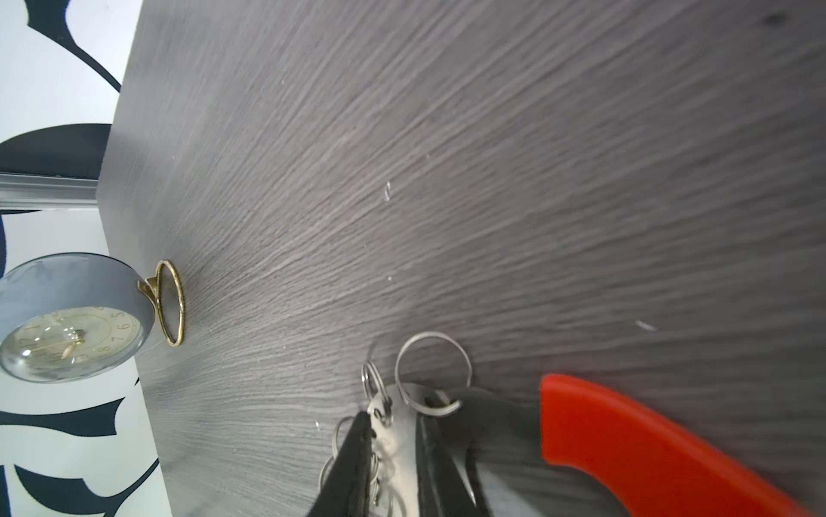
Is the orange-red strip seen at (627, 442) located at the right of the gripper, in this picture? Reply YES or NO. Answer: YES.
